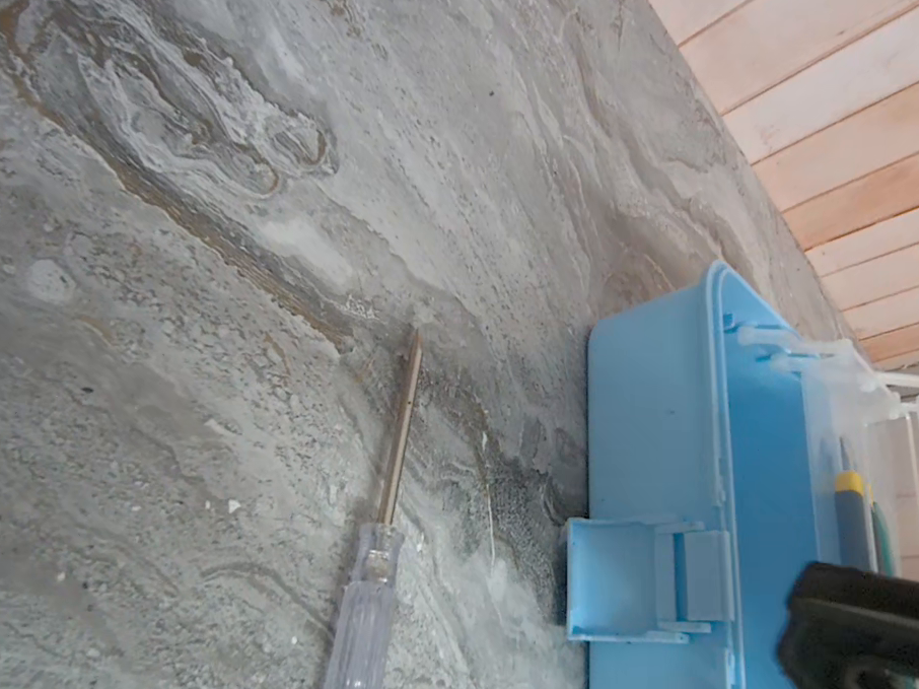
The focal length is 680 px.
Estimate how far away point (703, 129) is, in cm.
51.9
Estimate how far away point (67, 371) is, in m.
0.17
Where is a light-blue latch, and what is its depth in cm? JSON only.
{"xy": [652, 583], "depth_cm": 28.2}
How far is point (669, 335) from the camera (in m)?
0.31
